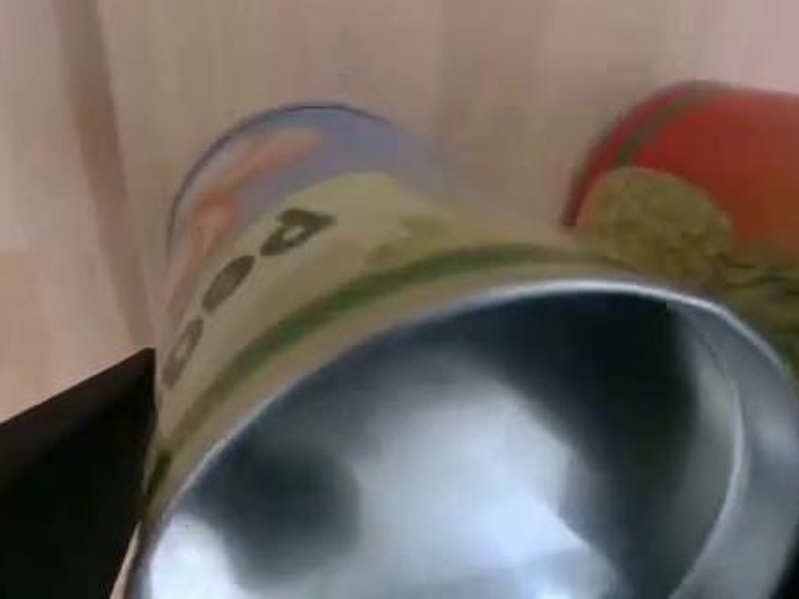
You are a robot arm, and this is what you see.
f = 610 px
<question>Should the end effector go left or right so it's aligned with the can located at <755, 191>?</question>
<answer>right</answer>
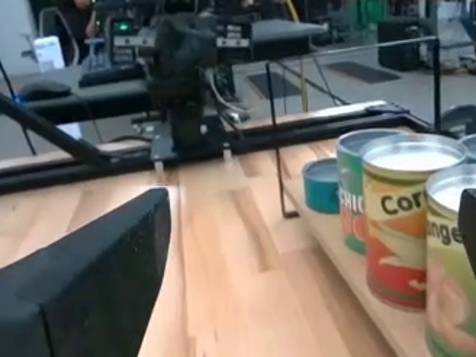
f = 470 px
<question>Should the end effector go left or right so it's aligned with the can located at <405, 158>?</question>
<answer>right</answer>
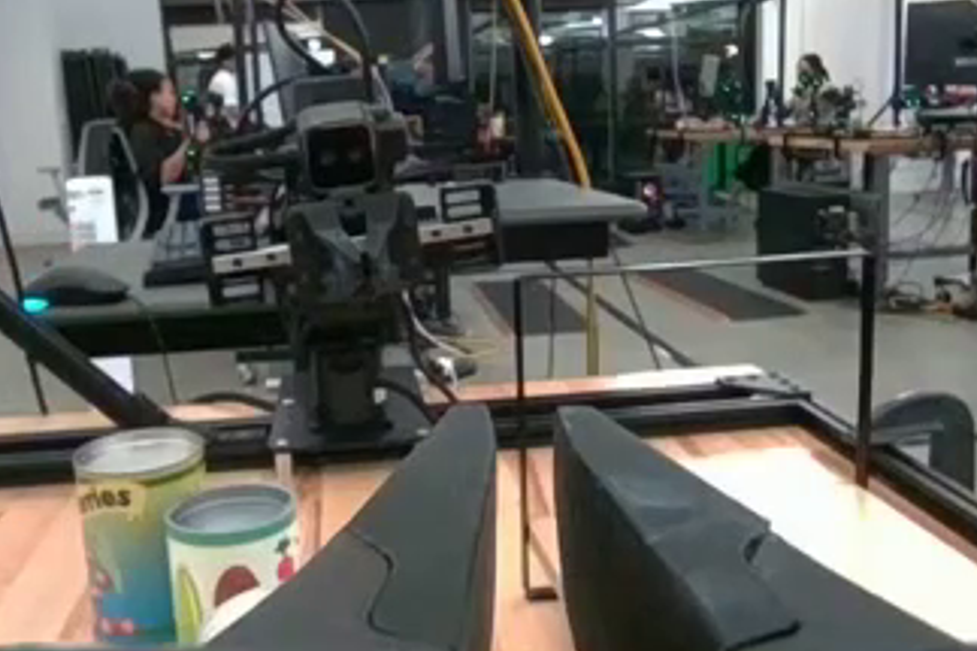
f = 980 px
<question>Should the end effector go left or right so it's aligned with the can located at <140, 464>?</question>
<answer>left</answer>
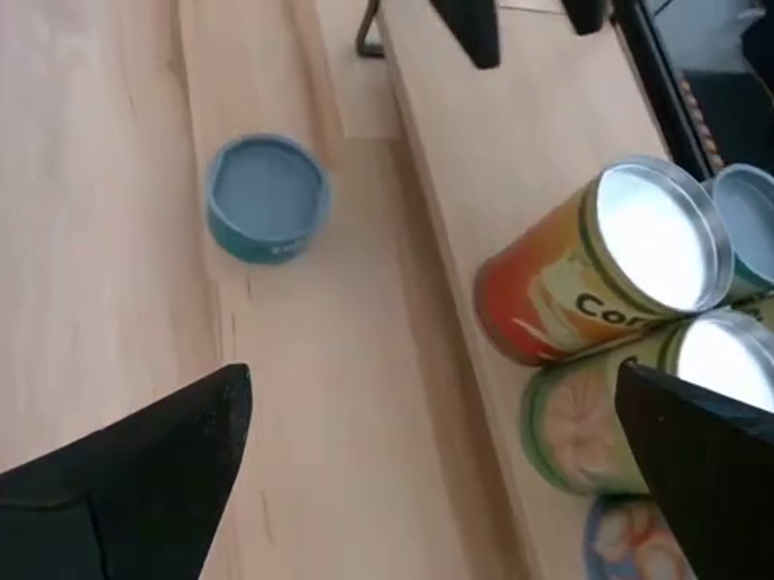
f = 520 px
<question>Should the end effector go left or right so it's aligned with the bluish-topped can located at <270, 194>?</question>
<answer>left</answer>
